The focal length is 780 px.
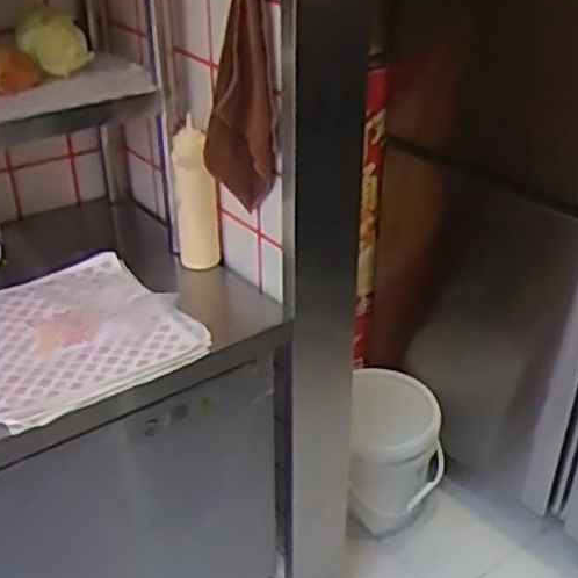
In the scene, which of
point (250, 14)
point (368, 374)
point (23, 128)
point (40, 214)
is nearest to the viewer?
point (250, 14)

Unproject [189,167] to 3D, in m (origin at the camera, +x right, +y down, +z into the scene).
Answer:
(-0.159, -0.194, 1.282)

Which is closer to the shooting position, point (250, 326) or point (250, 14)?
point (250, 14)

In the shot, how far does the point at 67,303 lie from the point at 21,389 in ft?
0.730

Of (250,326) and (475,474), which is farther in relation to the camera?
(475,474)

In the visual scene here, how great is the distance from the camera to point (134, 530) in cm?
127.8

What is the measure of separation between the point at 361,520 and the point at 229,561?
426 mm

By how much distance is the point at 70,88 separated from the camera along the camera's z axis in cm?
123.9

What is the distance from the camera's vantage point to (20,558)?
3.729 feet

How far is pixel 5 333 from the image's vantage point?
1.171m

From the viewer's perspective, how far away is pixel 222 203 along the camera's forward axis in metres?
1.274

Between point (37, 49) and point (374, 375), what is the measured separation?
3.271 feet

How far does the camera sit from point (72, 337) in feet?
3.845

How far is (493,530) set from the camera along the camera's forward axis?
1.788 metres

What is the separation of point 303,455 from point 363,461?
11.10 inches

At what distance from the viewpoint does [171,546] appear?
1.360 m

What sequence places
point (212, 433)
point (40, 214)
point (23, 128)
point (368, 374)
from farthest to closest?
point (368, 374) → point (40, 214) → point (212, 433) → point (23, 128)

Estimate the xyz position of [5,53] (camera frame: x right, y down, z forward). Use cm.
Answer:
(-46.3, -38.2, 132.8)

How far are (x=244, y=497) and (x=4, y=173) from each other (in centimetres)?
76.4

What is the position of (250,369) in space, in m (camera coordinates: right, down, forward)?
(-0.061, 0.127, 1.221)

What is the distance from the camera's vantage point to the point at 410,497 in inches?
68.29

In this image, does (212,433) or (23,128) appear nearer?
(23,128)

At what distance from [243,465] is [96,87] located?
0.680 meters
